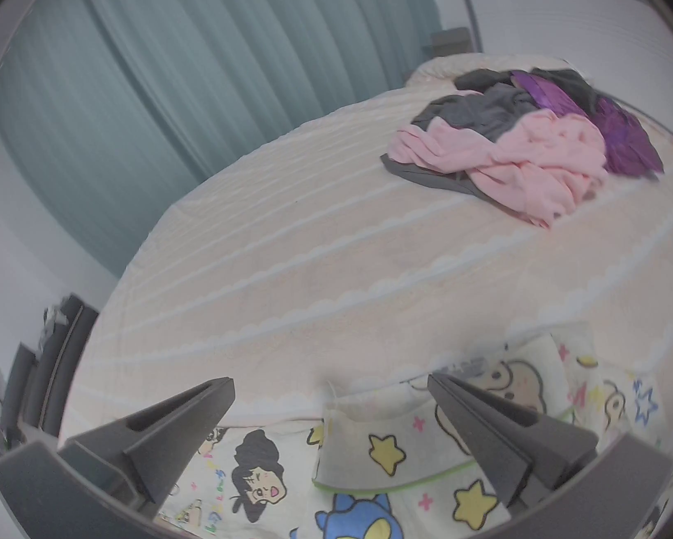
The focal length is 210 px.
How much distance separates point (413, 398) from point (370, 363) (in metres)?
0.04

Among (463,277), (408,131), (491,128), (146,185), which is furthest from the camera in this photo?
(146,185)

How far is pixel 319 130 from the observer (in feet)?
2.23

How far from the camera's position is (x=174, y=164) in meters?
1.07

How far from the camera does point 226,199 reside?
21.84 inches

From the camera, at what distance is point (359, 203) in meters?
0.28

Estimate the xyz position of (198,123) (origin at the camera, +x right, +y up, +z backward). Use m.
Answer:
(-0.802, 0.868, -0.960)

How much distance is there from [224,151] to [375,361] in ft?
4.74

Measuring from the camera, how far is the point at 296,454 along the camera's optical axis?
4.02 inches

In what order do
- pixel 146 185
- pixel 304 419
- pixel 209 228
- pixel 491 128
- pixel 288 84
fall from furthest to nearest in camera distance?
pixel 146 185 → pixel 288 84 → pixel 209 228 → pixel 491 128 → pixel 304 419

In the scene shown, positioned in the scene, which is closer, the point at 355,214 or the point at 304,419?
the point at 304,419

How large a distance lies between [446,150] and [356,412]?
0.934 feet

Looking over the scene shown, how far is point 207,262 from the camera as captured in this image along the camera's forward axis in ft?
1.14

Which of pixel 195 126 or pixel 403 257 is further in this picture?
pixel 195 126

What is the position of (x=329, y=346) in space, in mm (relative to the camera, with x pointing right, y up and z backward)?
(-5, -62, -166)

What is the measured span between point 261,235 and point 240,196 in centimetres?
27.0

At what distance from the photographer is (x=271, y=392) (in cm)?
15.6

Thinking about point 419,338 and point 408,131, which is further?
point 408,131

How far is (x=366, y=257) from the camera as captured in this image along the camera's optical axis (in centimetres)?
21.2

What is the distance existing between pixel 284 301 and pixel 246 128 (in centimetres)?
129.7

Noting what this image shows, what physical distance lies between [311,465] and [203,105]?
4.984 ft

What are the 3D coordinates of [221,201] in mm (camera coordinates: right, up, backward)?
(-334, 200, -560)

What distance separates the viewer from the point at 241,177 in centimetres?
65.5
